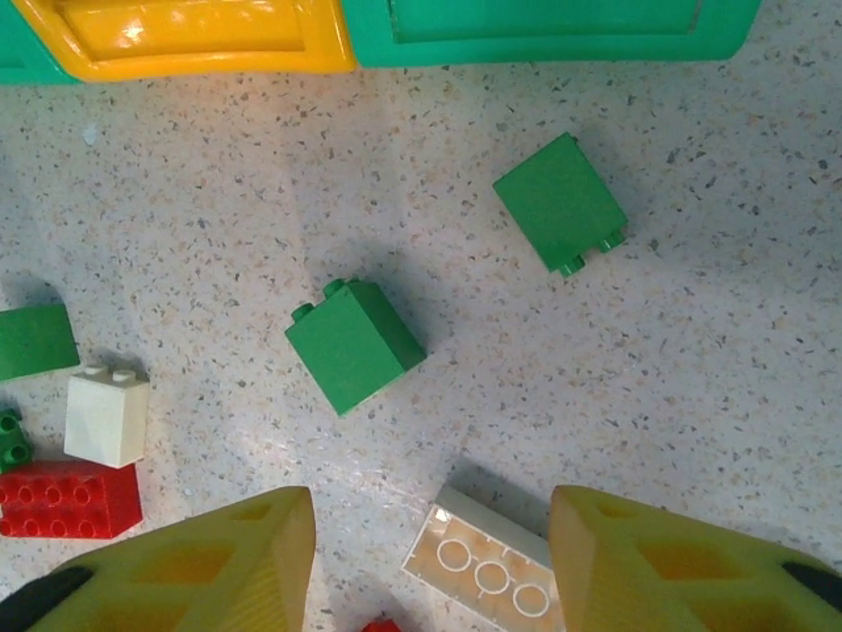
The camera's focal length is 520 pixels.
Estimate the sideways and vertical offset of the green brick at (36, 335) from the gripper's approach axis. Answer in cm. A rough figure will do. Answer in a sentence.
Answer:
To center the green brick at (36, 335) on the tool axis, the gripper moves 18 cm left and 4 cm down.
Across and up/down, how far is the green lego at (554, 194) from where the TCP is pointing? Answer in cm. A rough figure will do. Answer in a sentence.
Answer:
4 cm right and 3 cm up should do it.
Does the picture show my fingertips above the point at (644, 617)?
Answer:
Yes.
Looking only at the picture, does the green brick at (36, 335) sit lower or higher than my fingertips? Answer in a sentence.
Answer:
The green brick at (36, 335) is higher in the picture.
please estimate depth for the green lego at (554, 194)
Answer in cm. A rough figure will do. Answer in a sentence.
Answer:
Its depth is about 18 cm.
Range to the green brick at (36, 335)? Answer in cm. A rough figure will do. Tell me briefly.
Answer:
24 cm.
